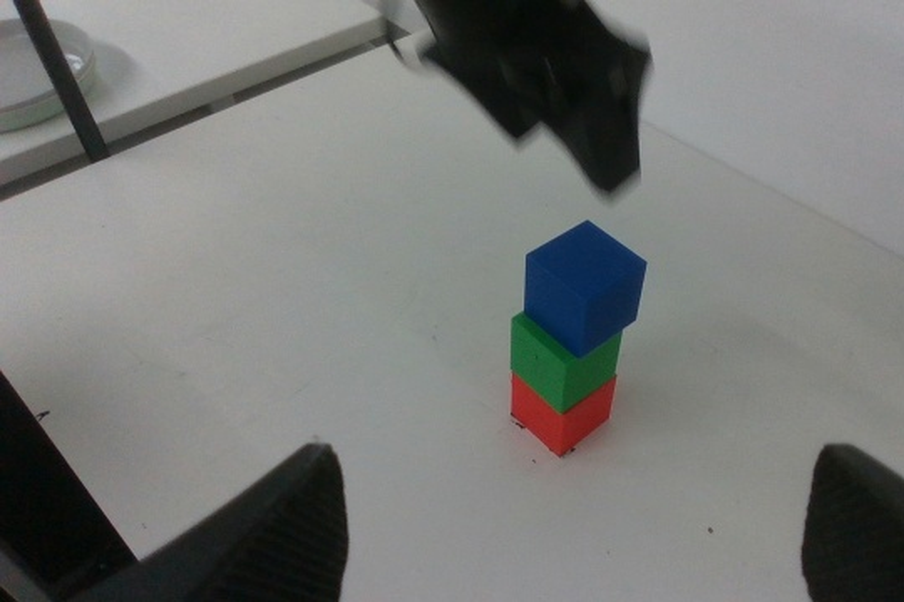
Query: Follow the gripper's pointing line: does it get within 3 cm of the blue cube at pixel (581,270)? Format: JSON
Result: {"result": false}
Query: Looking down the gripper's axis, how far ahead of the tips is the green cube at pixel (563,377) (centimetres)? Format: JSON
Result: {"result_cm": 30.6}
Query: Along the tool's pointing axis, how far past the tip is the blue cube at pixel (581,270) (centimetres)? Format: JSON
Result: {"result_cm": 29.9}
